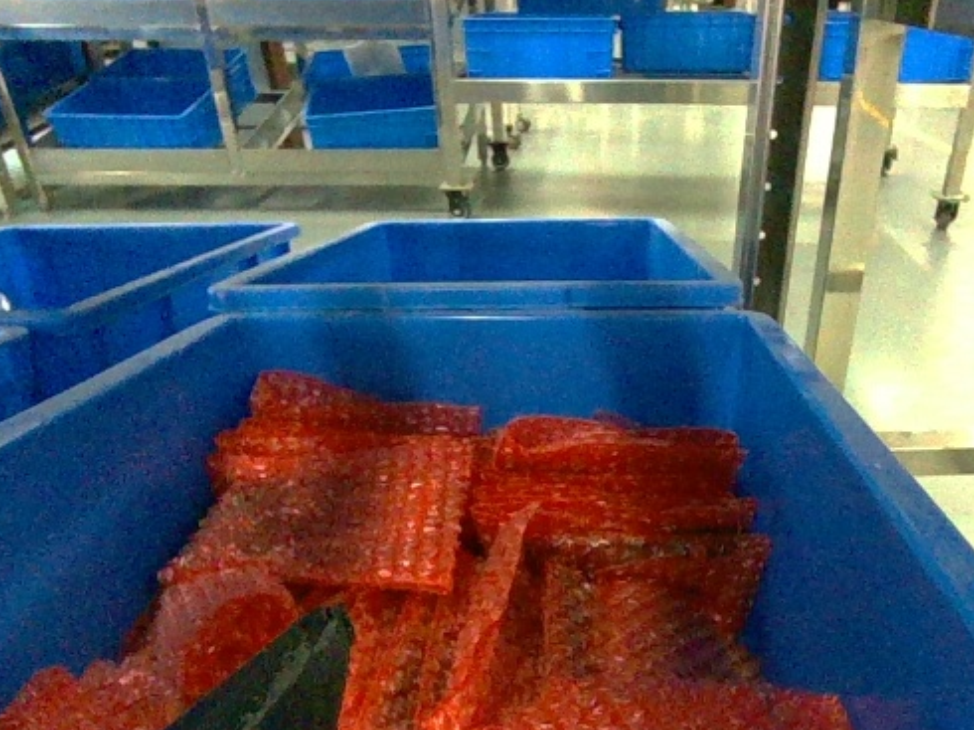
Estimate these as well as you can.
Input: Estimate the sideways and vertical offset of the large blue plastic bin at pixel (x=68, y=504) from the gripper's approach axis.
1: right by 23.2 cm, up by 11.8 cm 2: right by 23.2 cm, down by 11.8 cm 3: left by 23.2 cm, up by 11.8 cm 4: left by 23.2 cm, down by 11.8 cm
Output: 4
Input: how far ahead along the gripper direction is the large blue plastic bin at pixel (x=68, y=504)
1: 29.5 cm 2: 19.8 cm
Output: 2
